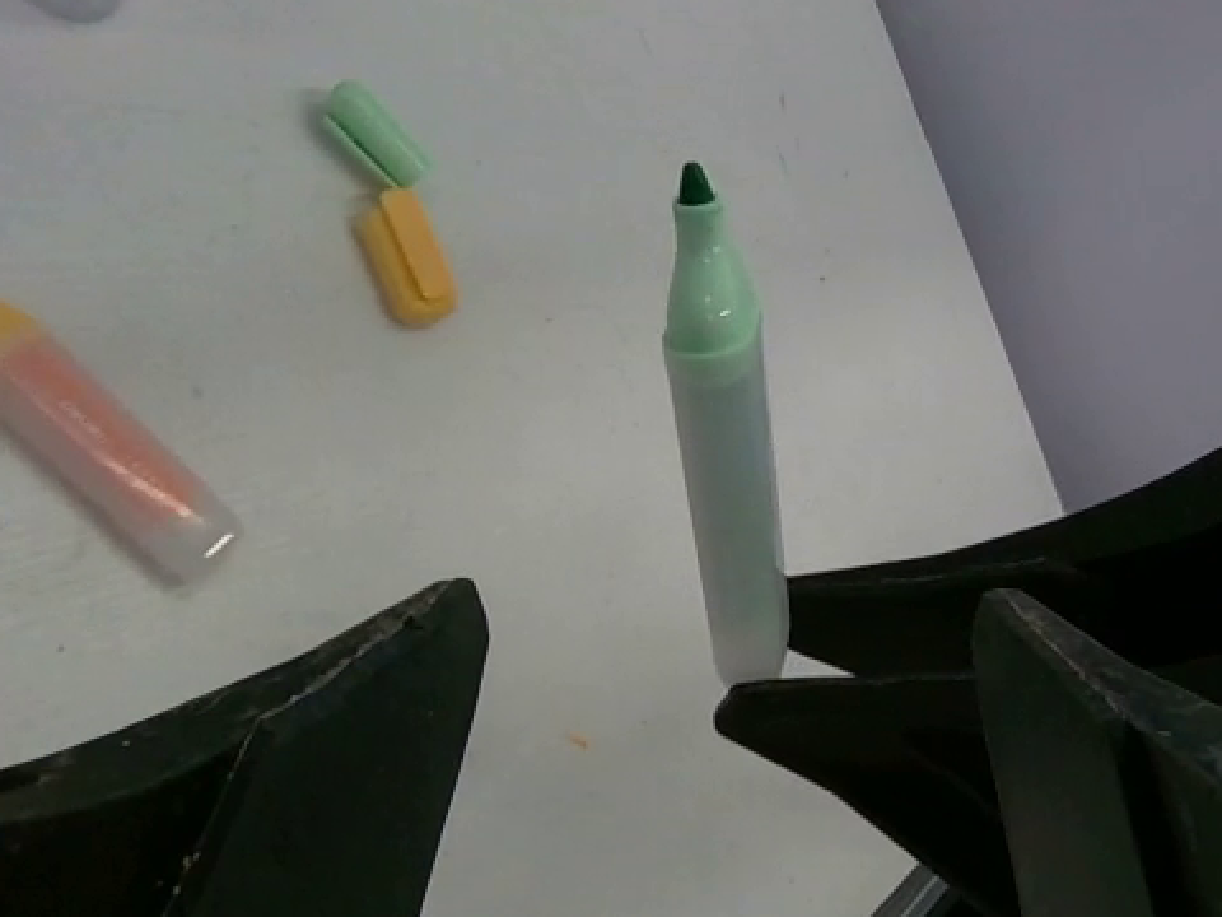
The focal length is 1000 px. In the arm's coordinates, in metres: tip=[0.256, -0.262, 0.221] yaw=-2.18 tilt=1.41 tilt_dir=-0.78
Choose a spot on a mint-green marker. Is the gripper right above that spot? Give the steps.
Mint-green marker: at (714, 314)
Going straight down, the gripper lands at: (199, 771)
Offset right in the picture ≈ -0.015 m (as if seen from straight overhead; perspective puts the point's pixel right of the landing spot)
Offset up in the picture ≈ 0.039 m
Picture right, in the arm's axes = (cos(yaw), sin(yaw)) = (cos(-2.18), sin(-2.18)) = (-0.572, -0.820)
Picture up, in the arm's axes = (-sin(yaw), cos(yaw)) = (0.820, -0.572)
Move = offset right * picture right + offset up * picture up = -0.015 * (-0.572, -0.820) + 0.039 * (0.820, -0.572) = (0.041, -0.010) m
Target = tip + move = (0.256, -0.262) + (0.041, -0.010) = (0.297, -0.272) m
Distance to move = sqrt(0.041^2 + (-0.010)^2) = 0.042 m
Lined up (within 0.02 m)? 0.042 >= 0.02, so no
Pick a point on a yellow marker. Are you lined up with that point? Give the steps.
Yellow marker: at (398, 238)
Going straight down, the gripper lands at: (199, 771)
Offset right in the picture ≈ 0.013 m
Offset up in the picture ≈ 0.179 m
Picture right, in the arm's axes = (cos(yaw), sin(yaw)) = (cos(-2.18), sin(-2.18)) = (-0.572, -0.820)
Picture up, in the arm's axes = (-sin(yaw), cos(yaw)) = (0.820, -0.572)
Move = offset right * picture right + offset up * picture up = 0.013 * (-0.572, -0.820) + 0.179 * (0.820, -0.572) = (0.139, -0.113) m
Target = tip + move = (0.256, -0.262) + (0.139, -0.113) = (0.395, -0.375) m
Distance to move = sqrt(0.139^2 + (-0.113)^2) = 0.179 m
Lined up (within 0.02 m)? 0.179 >= 0.02, so no
